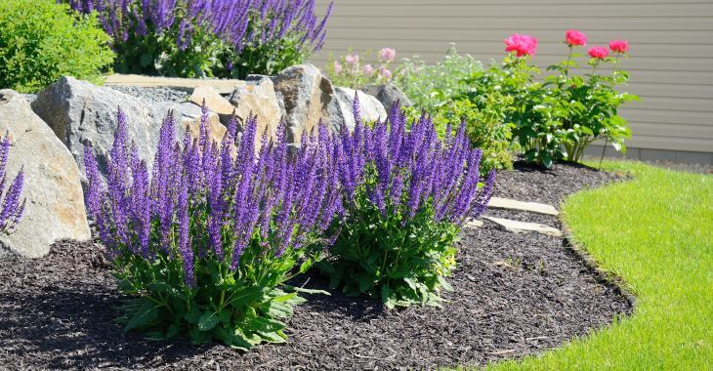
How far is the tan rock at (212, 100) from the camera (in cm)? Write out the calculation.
Edges: (192, 91), (234, 110)
Real size ≈ 31.4 cm
Apparent size = √((234 − 192)² + (110 − 91)²) = 46 px
Focal length ≈ 860 px
Depth = focal length × real size ÷ apparent size = 860 × 31.4 ÷ 46 = 587.0 cm
